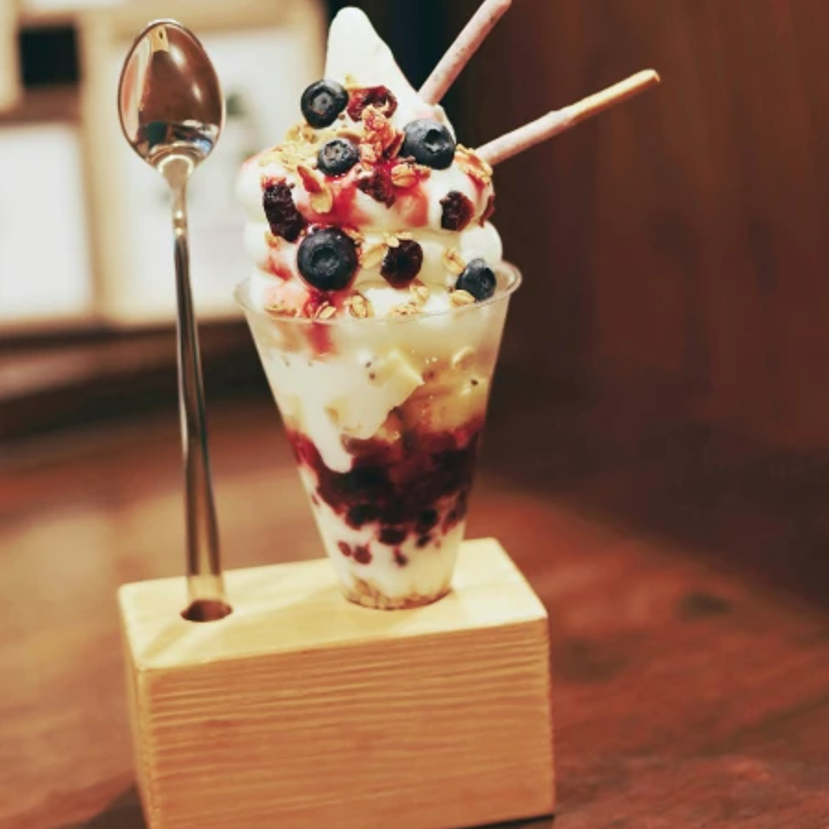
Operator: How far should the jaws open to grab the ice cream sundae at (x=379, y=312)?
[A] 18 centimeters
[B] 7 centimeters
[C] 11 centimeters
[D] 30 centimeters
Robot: B
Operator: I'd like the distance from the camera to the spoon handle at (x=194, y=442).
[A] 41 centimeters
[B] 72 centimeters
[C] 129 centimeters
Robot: B
